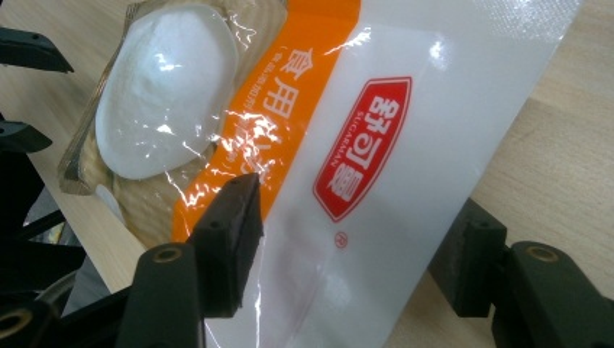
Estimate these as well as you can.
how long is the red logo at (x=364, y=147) Around 0.048 meters long.
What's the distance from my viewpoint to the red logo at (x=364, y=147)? About 0.100 meters from the camera.
